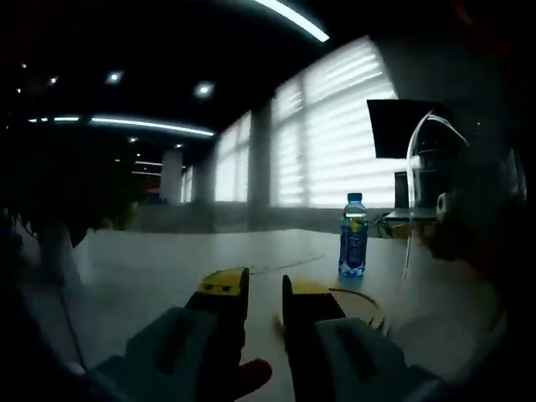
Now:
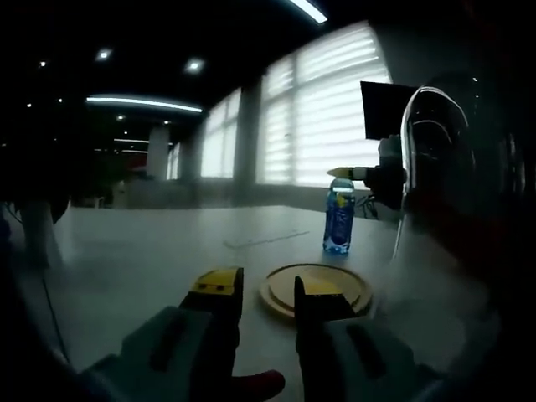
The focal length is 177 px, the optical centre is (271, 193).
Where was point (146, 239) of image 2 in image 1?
[163, 265]
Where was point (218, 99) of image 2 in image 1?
[229, 122]
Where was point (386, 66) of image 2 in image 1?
[391, 81]
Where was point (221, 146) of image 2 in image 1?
[234, 169]
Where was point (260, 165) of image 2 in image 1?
[274, 188]
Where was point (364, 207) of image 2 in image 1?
[378, 227]
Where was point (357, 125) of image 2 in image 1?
[366, 144]
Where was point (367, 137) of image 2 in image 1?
[377, 156]
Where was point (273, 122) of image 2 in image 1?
[284, 145]
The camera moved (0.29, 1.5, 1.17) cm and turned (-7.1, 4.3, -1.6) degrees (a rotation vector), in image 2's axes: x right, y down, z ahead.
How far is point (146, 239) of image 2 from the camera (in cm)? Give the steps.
Same point in image 1: (163, 265)
Lens distortion: too large to triangulate
Depth ≈ 37.0 cm
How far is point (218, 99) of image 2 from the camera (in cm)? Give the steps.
Same point in image 1: (229, 122)
Lens distortion: too large to triangulate
Depth ≈ 351.7 cm
